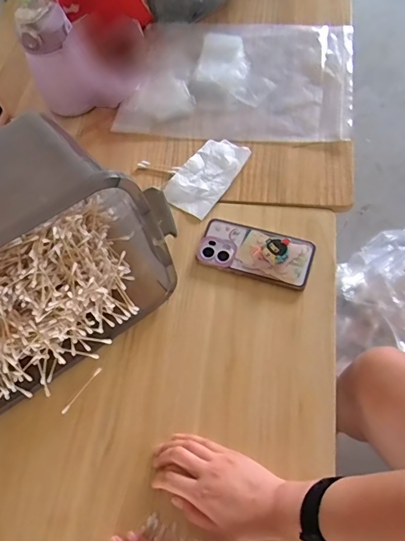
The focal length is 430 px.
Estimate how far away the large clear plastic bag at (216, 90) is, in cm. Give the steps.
Edge pixels: (120, 105), (352, 103)
Physical span ≈ 42.7 cm
Span in the image = √((352 - 120)² + (105 - 103)²) = 232 px
Distance from the camera = focal length · physical span / span in the image = 430 · 42.7 / 232 = 79.1 cm
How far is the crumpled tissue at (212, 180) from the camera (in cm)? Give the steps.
Edge pixels: (232, 143), (178, 209)
Physical span ≈ 13.8 cm
Span in the image = √((232 - 178)² + (209 - 143)²) = 85 px
Distance from the camera = focal length · physical span / span in the image = 430 · 13.8 / 85 = 69.8 cm
